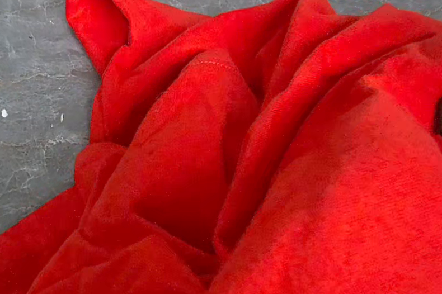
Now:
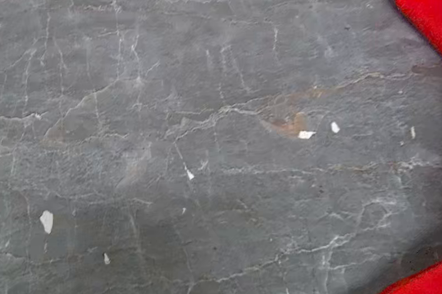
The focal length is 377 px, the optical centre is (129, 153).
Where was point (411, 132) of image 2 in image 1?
[60, 117]
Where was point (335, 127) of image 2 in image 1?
[5, 113]
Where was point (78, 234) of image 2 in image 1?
out of view
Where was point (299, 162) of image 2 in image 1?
out of view
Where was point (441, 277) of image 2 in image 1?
[46, 218]
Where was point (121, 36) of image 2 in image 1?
out of view
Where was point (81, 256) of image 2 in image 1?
out of view
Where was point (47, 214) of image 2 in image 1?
out of view
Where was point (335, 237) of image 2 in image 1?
out of view
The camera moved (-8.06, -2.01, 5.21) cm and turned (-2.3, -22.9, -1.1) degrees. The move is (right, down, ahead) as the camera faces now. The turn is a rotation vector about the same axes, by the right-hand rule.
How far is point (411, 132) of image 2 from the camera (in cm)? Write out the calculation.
Same point in image 1: (60, 117)
Lens distortion: small
Without the rotation = (60, 117) rotated by (2.3, 22.9, 1.1) degrees = (214, 101)
Disparity in x = 214 - 411 = -197 px
Pixels from centre = 214 - 129 = 85 px
Depth = (focal length * move right - pixels from centre * move ahead) / disparity = (377 * (-8.06) - 85 * 5.21) / (-197) = (-3038.62 - 442.85) / (-197) = -3481.47 / (-197) = 17.7 cm
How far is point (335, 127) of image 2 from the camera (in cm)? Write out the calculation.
Same point in image 1: (5, 113)
Lens distortion: small
Without the rotation = (5, 113) rotated by (2.3, 22.9, 1.1) degrees = (161, 99)
Disparity in x = 161 - 335 = -174 px
Pixels from centre = 161 - 129 = 32 px
Depth = (focal length * move right - pixels from centre * move ahead) / disparity = (377 * (-8.06) - 32 * 5.21) / (-174) = (-3038.62 - 166.72) / (-174) = -3205.34 / (-174) = 18.4 cm
